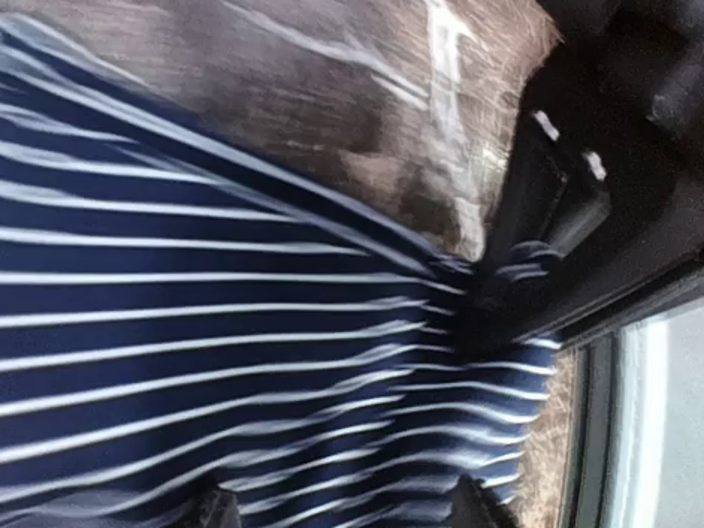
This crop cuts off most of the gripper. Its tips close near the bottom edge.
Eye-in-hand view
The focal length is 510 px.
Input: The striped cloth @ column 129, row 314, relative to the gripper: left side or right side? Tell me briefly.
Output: The striped cloth lies to the gripper's left.
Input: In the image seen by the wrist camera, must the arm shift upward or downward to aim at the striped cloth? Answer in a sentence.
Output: Pointing the TCP at the striped cloth means moving it in the image up.
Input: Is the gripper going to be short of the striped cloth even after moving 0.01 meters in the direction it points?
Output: yes
